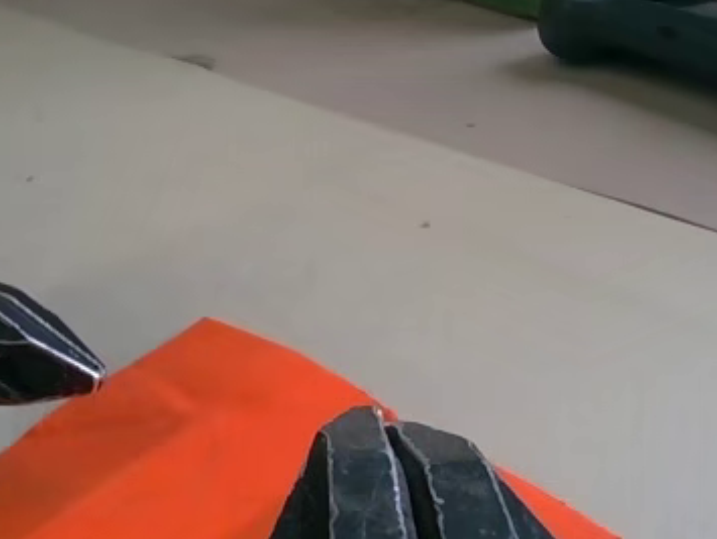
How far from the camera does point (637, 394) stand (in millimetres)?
226

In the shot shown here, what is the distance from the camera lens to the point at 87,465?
0.208 m

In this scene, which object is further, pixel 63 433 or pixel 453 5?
pixel 453 5

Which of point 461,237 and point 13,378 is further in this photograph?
point 461,237

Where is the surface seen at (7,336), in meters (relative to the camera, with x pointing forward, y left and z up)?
(0.178, 0.081, -0.015)

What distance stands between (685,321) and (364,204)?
0.423 feet

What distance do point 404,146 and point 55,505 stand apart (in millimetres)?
227

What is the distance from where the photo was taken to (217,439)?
21.4cm

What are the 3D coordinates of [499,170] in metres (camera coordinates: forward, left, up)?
(0.343, -0.060, 0.041)

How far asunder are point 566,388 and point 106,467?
0.132m

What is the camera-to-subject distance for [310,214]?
315mm

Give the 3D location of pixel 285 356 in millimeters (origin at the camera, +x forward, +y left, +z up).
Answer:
(240, 22, -27)

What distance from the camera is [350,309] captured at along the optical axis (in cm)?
26.2

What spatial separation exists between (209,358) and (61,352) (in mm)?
63

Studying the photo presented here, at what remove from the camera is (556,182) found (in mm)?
334

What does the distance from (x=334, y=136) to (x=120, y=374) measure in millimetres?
178

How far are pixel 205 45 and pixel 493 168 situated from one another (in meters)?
0.235

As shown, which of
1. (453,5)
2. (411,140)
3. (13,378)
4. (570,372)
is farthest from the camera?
(453,5)

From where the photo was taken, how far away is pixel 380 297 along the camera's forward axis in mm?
267

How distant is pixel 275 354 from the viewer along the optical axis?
0.790 ft

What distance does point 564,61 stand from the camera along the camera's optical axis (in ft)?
1.514

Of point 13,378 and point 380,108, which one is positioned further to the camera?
point 380,108

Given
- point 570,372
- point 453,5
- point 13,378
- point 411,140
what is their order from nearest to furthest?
1. point 13,378
2. point 570,372
3. point 411,140
4. point 453,5
